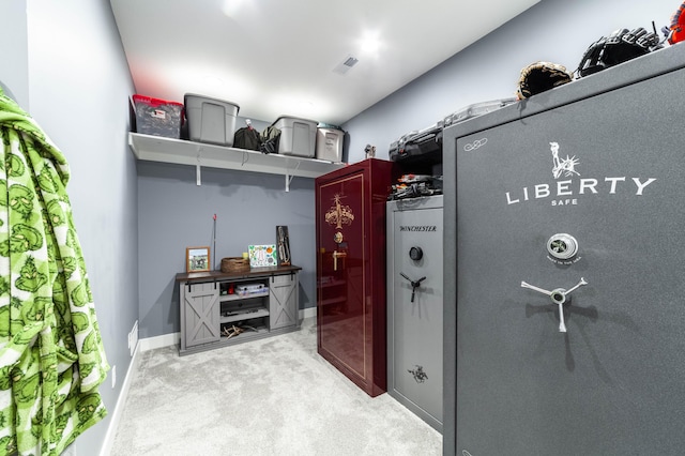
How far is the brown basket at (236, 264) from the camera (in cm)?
323.8
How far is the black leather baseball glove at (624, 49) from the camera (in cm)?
93.9
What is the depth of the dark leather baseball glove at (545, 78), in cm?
104.1
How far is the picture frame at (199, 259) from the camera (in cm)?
327.3
